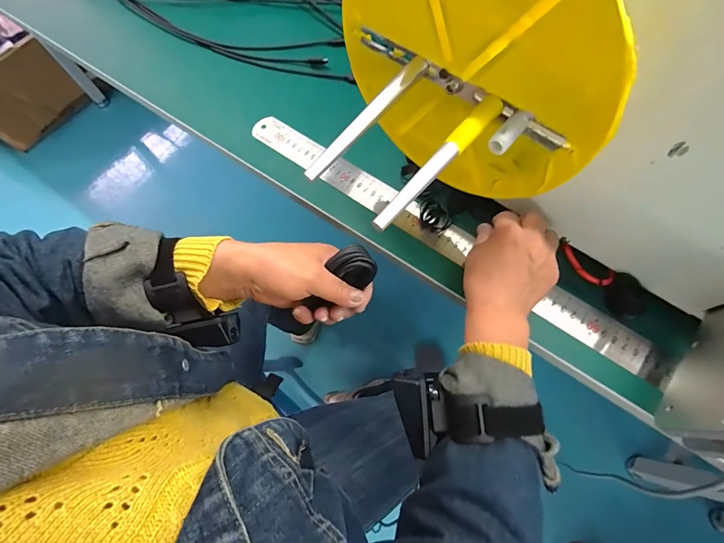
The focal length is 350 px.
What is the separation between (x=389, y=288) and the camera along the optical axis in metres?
1.09

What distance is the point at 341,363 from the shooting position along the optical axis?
3.480 feet

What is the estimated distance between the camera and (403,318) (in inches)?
41.64

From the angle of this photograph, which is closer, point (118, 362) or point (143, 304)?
point (118, 362)

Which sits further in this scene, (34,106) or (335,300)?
(34,106)

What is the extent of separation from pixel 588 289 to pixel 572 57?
0.792 ft

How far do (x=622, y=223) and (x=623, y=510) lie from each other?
45.20 inches

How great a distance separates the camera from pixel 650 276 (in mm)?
316

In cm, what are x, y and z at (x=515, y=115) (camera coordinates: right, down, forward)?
(9.7, -9.8, 22.1)

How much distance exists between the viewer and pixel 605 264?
1.105ft

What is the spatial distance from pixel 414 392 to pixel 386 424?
24.0cm

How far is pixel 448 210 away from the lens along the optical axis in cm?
38.1

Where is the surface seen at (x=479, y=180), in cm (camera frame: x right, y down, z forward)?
(9.7, -7.5, 29.0)

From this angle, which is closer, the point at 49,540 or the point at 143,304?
the point at 49,540

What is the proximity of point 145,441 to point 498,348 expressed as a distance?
0.25m

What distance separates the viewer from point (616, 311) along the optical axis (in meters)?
0.34

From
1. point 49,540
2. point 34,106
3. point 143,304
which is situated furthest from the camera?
point 34,106

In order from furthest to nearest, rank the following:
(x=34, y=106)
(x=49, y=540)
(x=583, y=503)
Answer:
(x=34, y=106) > (x=583, y=503) > (x=49, y=540)

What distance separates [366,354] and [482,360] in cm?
80.4

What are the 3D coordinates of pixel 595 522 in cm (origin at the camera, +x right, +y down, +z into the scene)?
(67.6, 72.7, 101.8)

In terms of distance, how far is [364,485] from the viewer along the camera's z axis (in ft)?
1.48

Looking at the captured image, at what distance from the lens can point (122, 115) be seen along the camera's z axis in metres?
1.64
